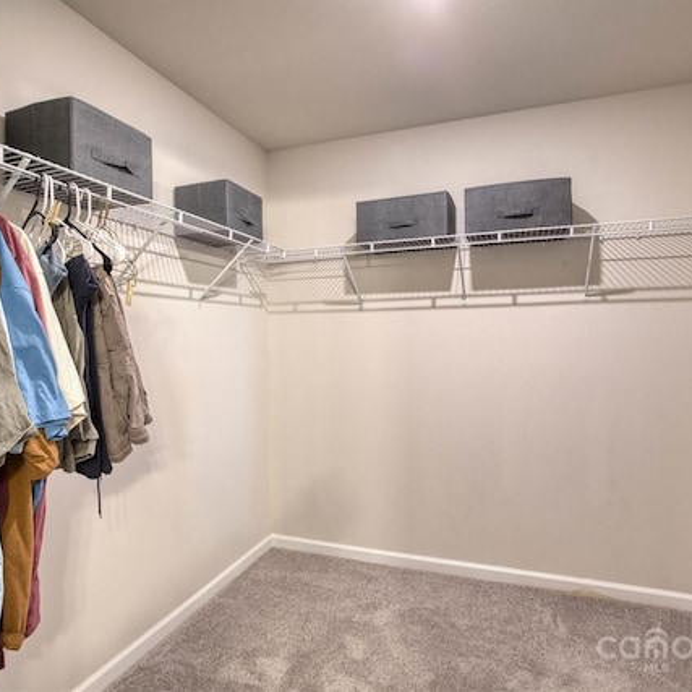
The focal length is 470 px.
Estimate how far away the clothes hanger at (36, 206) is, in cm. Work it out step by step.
Edges: (47, 176), (26, 232)
Real size ≈ 17.9 cm
Size in pixels = √((47 - 26)² + (232 - 176)²) = 60 px
Depth = focal length · real size / size in pixels = 470 · 17.9 / 60 = 140.2 cm
